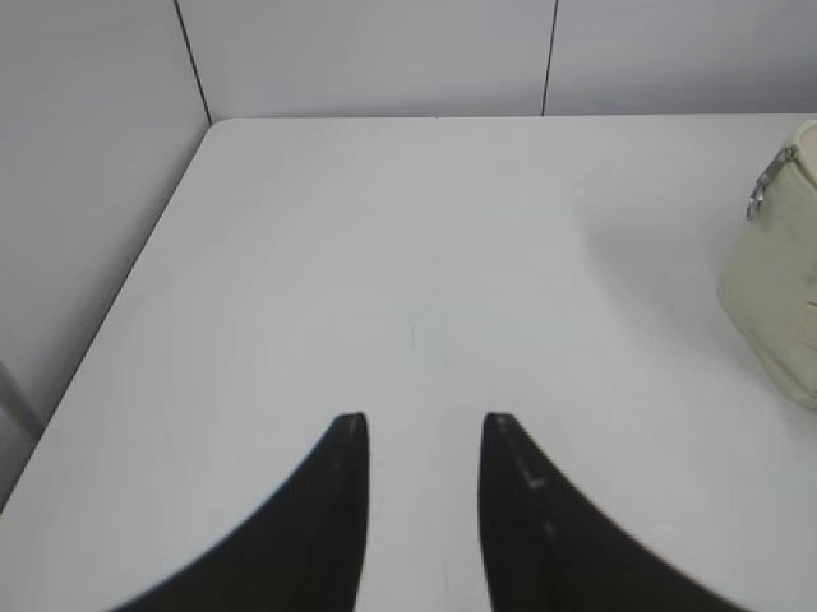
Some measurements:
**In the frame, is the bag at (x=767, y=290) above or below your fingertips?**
The bag at (x=767, y=290) appears above the fingertips in the frame.

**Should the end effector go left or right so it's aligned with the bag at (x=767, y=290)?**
The bag at (x=767, y=290)? right.

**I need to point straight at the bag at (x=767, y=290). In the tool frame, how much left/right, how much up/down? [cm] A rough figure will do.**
You'd move 23 cm to the right and 7 cm down.

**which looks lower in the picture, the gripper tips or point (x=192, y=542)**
Point (x=192, y=542) is lower in the picture.

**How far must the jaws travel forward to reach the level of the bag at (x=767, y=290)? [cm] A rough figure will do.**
Looks like 28 cm.

